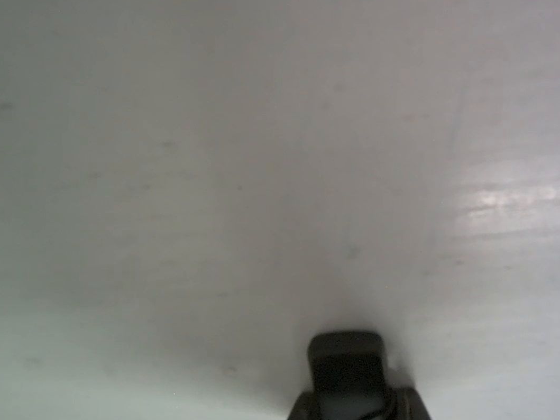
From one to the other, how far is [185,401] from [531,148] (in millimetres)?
92

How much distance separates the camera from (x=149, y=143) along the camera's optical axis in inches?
2.29

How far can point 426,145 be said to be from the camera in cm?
4.8

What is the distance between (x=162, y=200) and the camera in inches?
2.50

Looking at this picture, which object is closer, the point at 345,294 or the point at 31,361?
the point at 345,294

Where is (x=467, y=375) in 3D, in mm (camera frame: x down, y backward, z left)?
(35, -73, -42)

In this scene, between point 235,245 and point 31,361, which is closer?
point 235,245

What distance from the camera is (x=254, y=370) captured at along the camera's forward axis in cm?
8.4

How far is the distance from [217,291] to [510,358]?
63 millimetres

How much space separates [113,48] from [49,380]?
0.256ft

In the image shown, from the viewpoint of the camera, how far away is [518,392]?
0.073 meters

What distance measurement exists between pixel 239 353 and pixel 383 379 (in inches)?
1.24

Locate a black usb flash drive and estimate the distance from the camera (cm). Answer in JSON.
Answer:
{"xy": [346, 369], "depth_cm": 7.3}

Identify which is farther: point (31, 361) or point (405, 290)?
point (31, 361)

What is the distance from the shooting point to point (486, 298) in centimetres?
6.1

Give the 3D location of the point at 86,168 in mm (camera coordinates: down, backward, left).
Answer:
(-6, -63, 28)

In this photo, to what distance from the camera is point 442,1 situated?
39mm

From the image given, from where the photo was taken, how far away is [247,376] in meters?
0.085
